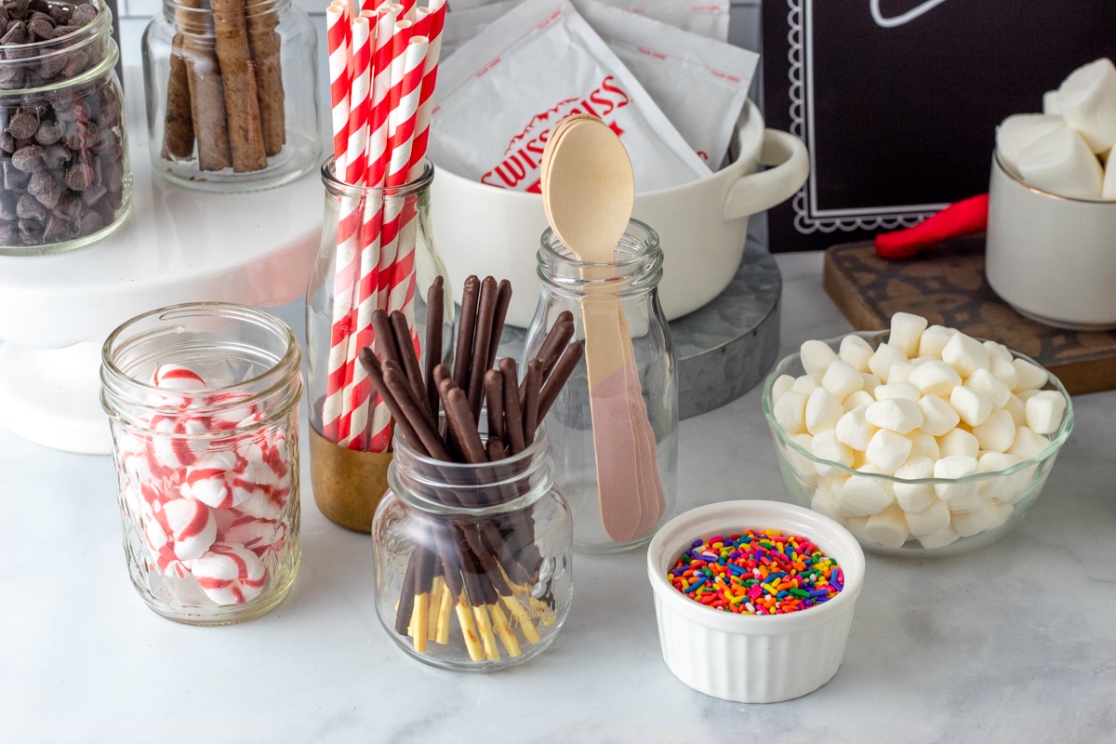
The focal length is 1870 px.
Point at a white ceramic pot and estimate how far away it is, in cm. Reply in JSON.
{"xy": [669, 212], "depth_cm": 77.1}
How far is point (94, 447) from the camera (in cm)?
78.5
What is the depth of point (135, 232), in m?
0.76
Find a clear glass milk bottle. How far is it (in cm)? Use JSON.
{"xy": [610, 390], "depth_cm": 68.4}
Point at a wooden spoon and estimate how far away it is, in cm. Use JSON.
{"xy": [608, 350], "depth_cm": 68.0}
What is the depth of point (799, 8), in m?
0.89
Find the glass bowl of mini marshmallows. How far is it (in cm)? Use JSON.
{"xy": [916, 435], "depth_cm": 70.0}
